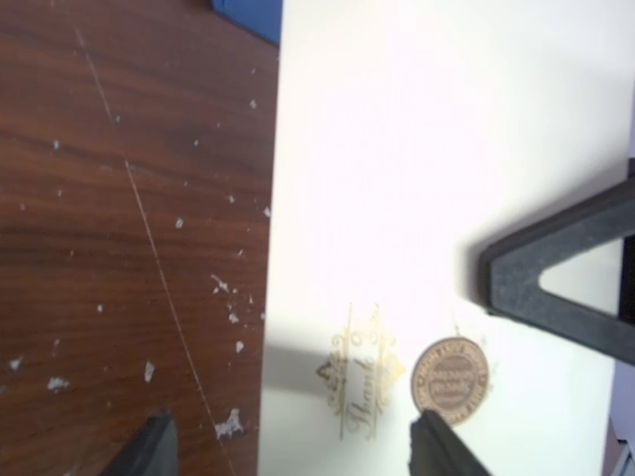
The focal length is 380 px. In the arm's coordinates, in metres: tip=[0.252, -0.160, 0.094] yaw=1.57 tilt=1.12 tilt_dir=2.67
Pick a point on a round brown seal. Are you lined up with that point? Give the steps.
Round brown seal: pixel (450, 374)
Going straight down, the gripper lands at: (291, 417)
Gap right in the picture ≈ 0.029 m
Gap up in the picture ≈ 0.009 m
Picture right, in the arm's axes = (cos(yaw), sin(yaw)) = (cos(1.57), sin(1.57)) = (0.001, 1.000)
Picture up, in the arm's axes = (-sin(yaw), cos(yaw)) = (-1.000, 0.001)
Move = gap right · picture right + gap up · picture up = 0.029 · (0.001, 1.000) + 0.009 · (-1.000, 0.001) = (-0.009, 0.029) m
Target = tip + move = (0.252, -0.160) + (-0.009, 0.029) = (0.243, -0.131) m
Distance to move = √((-0.009)² + 0.029²) = 0.030 m
Lined up (within 0.02 m)? 0.030 ≥ 0.02, so no
